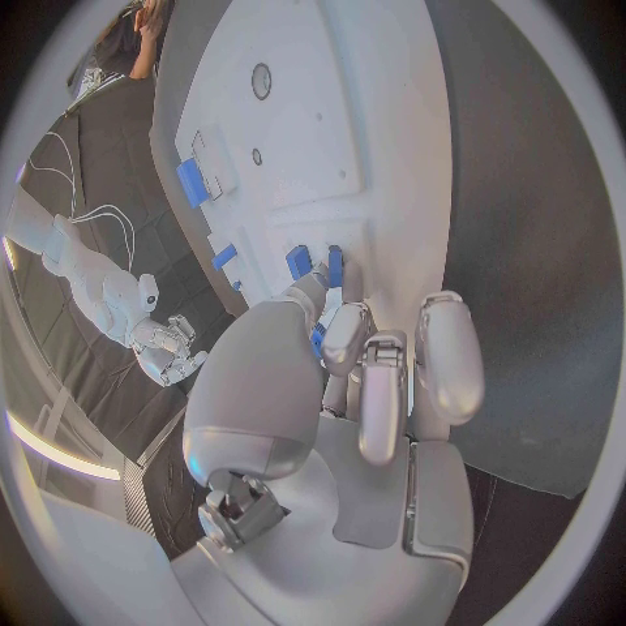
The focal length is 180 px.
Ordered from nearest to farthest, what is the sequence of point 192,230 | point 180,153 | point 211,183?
point 211,183 → point 180,153 → point 192,230

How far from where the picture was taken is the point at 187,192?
0.205m

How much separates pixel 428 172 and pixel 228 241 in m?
0.265

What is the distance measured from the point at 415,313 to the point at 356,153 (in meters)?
0.097

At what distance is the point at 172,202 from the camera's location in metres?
0.431

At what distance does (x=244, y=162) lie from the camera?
0.457 feet

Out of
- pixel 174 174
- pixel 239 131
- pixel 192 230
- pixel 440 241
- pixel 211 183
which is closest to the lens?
pixel 440 241

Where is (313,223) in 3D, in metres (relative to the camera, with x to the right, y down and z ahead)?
(-0.002, -0.057, 0.132)

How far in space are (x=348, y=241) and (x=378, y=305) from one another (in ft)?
0.170

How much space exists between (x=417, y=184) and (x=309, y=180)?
70 millimetres

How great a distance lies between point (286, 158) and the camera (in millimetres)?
108

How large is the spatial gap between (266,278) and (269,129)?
0.560 ft

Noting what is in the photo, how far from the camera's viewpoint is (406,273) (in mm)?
110

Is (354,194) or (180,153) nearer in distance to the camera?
(354,194)

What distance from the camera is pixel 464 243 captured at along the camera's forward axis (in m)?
0.078

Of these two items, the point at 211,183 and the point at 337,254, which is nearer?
the point at 337,254

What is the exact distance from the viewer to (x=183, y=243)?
878 mm

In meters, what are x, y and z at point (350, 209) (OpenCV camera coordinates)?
(0.023, -0.057, 0.110)

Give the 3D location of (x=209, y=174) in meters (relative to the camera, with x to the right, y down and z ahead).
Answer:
(-0.129, -0.136, 0.165)

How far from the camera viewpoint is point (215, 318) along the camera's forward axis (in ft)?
4.152

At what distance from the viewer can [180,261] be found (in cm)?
89.3

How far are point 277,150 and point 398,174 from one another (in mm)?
88
